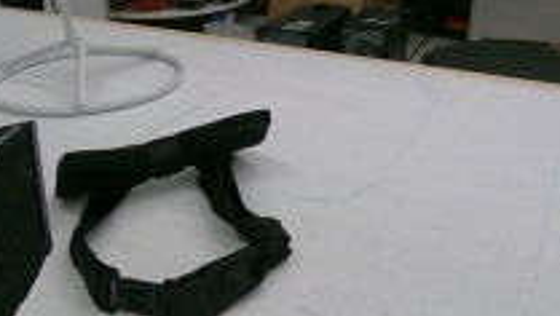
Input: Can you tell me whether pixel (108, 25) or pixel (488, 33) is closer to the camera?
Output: pixel (108, 25)
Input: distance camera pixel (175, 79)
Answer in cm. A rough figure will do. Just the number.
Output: 40
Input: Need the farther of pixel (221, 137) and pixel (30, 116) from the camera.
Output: pixel (30, 116)
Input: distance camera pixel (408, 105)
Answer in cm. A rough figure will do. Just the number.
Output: 36
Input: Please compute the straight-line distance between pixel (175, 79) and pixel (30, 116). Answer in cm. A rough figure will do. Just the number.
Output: 10
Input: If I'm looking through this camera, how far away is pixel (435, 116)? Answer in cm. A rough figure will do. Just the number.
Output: 34
